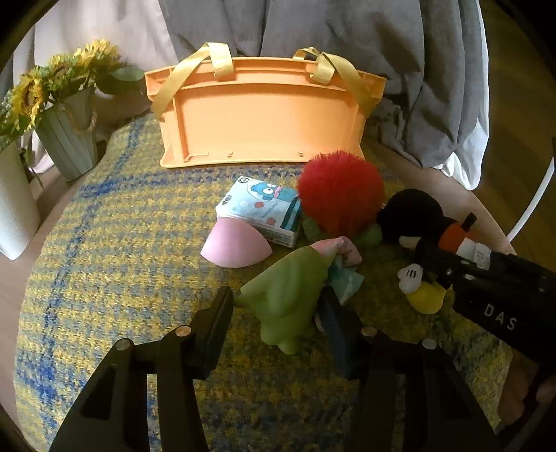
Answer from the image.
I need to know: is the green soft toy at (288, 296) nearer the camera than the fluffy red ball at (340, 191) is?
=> yes
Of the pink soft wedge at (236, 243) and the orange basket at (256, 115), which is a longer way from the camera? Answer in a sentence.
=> In this photo, of the pink soft wedge at (236, 243) and the orange basket at (256, 115), the more distant one is the orange basket.
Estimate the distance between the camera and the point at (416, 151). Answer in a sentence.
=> From where the picture was taken, the point at (416, 151) is about 33.3 cm away.
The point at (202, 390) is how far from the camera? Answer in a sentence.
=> From the viewpoint of this photo, the point at (202, 390) is 10.0 cm away.
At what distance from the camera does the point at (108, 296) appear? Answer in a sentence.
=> The point at (108, 296) lies at roughly 13.2 cm from the camera.
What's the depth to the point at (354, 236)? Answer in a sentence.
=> The point at (354, 236) appears at a camera distance of 16.5 cm.
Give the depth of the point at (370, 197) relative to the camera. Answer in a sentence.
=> The range from the camera to the point at (370, 197) is 15.2 cm.
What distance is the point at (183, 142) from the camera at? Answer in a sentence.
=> Judging by eye, the point at (183, 142) is 23.0 cm from the camera.
